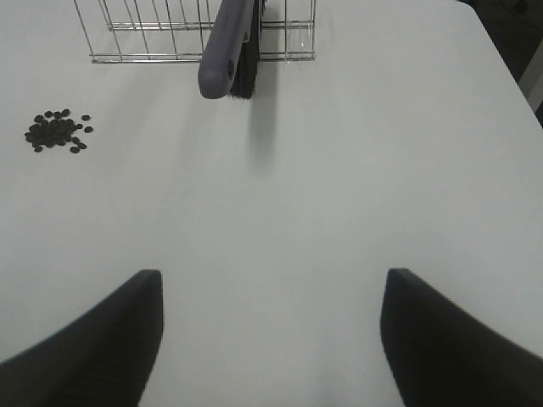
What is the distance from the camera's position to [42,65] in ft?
1.89

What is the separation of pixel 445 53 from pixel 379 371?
445mm

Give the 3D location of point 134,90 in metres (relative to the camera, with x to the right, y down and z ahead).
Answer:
(-0.175, -0.126, 0.544)

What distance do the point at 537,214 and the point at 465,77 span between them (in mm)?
218

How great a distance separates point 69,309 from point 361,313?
0.809ft

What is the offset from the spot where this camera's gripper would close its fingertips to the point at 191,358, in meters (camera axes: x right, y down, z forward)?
(-0.064, 0.103, 0.217)

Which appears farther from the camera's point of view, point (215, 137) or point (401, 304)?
point (215, 137)

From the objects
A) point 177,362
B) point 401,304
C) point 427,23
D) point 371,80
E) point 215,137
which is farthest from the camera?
point 427,23

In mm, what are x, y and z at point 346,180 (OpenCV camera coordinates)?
(79, -9, 450)

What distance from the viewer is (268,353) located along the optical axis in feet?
1.11

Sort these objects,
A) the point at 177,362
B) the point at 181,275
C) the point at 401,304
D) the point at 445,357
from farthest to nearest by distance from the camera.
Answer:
the point at 181,275 > the point at 177,362 > the point at 401,304 > the point at 445,357

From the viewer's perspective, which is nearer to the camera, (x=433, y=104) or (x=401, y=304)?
(x=401, y=304)

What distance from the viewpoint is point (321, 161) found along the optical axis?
46.6 centimetres

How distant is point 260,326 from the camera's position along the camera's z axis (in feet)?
1.16

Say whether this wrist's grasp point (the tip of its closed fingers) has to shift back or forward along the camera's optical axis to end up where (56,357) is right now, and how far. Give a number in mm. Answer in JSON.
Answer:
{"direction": "back", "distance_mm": 47}

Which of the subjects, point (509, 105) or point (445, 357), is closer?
point (445, 357)

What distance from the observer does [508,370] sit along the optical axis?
0.07 meters

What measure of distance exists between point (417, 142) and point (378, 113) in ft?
0.20

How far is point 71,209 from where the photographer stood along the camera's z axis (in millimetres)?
428

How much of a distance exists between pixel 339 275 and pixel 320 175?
0.12 meters

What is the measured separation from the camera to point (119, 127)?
0.50 m

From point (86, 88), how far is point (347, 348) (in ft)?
1.45

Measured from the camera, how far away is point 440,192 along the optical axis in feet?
1.44

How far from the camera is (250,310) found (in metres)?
0.36

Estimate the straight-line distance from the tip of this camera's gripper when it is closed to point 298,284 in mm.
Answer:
262

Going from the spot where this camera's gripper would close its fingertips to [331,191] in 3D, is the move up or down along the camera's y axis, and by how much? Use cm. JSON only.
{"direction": "up", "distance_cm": 2.9}

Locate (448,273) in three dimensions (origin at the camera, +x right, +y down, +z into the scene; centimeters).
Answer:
(15.8, 7.6, 38.2)
